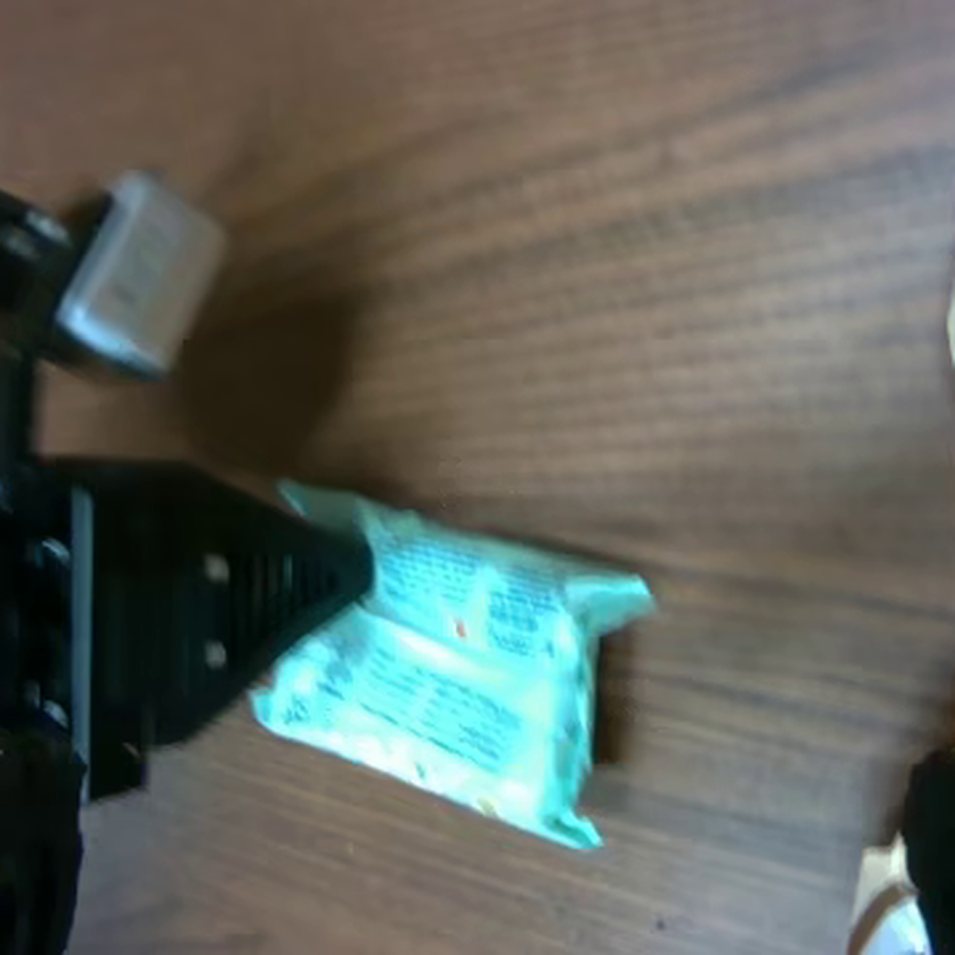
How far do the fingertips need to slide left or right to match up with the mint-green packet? Left by 2.4 cm
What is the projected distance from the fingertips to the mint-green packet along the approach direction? 13.0 cm
